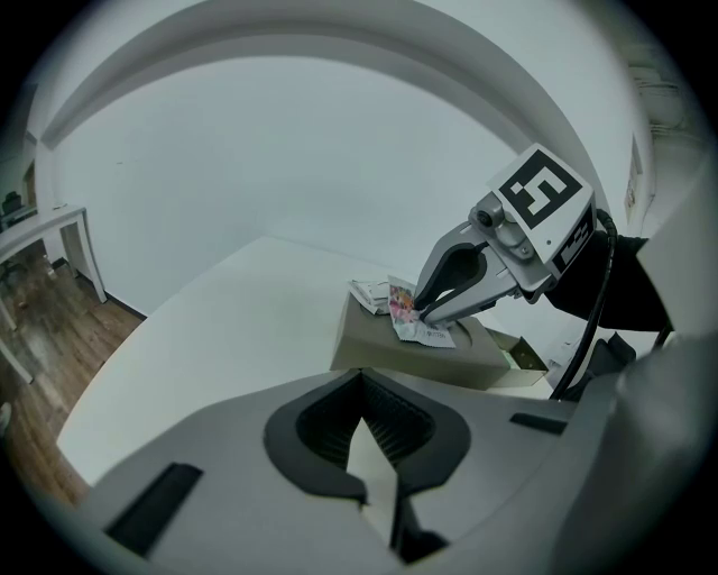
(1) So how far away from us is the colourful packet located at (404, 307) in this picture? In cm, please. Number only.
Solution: 19.5
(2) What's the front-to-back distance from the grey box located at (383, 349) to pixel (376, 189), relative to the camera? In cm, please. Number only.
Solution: 28.4
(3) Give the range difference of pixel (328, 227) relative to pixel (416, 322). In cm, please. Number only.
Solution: 30.0
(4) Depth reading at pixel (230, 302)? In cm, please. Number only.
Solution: 21.5
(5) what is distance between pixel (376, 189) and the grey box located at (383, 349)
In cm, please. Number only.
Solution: 44.2
